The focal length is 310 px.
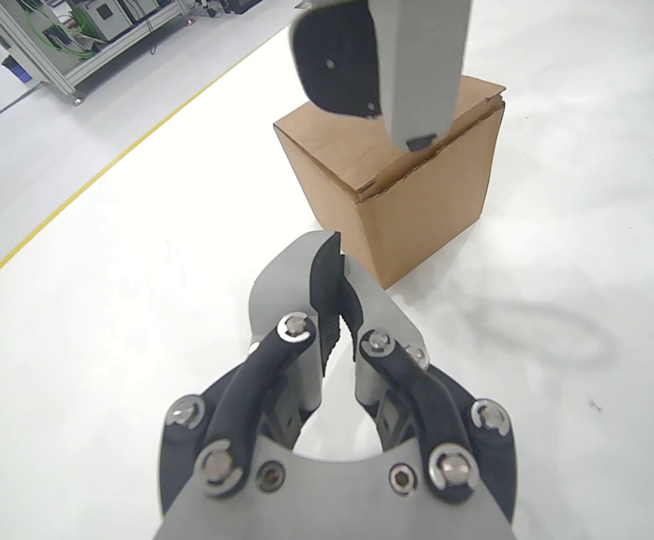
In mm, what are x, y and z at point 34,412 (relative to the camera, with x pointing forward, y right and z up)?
(215, -209, -102)

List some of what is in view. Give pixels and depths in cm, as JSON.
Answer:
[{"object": "small brown carton", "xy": [400, 185], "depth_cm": 12.8}]

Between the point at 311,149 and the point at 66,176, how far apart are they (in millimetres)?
2231

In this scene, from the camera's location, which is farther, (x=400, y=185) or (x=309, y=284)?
(x=400, y=185)

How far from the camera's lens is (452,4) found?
0.068m

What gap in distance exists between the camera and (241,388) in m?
0.071

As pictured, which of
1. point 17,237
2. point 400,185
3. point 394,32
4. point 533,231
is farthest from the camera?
point 17,237

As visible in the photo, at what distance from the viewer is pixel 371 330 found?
86 mm

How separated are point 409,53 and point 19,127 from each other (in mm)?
3602

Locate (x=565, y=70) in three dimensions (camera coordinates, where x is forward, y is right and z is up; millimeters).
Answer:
(239, 202, 169)

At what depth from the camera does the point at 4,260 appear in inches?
59.51

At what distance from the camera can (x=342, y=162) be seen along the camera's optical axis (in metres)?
0.129

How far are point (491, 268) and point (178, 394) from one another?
0.666ft

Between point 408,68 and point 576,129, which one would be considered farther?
point 576,129

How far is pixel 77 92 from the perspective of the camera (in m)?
2.272

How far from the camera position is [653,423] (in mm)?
121

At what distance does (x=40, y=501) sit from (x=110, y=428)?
0.197 feet

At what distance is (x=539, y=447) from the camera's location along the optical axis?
0.130m
